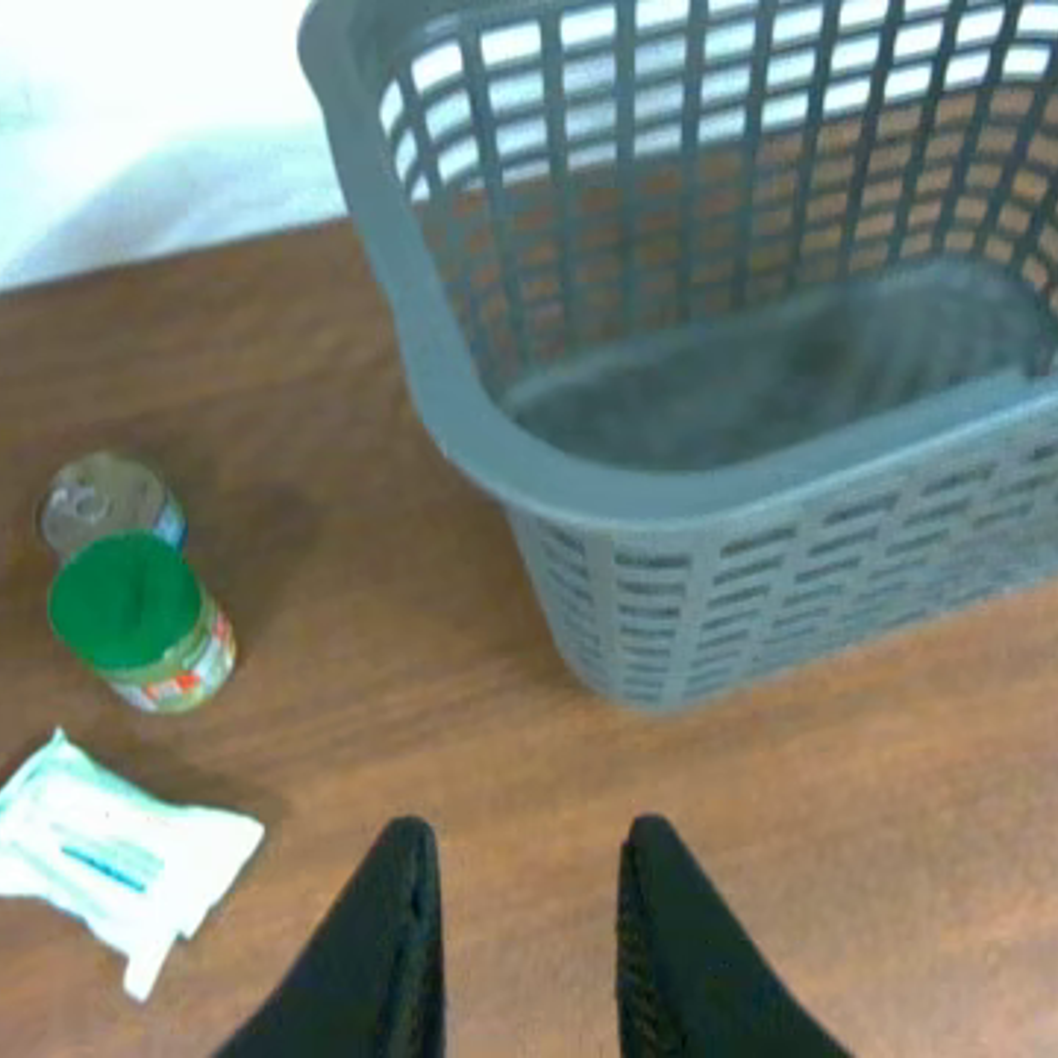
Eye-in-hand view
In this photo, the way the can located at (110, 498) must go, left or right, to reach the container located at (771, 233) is right.
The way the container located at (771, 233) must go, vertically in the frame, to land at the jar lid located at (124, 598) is down.
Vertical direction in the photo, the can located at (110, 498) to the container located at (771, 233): up.
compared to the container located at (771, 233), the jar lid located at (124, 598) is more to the left in this shot.
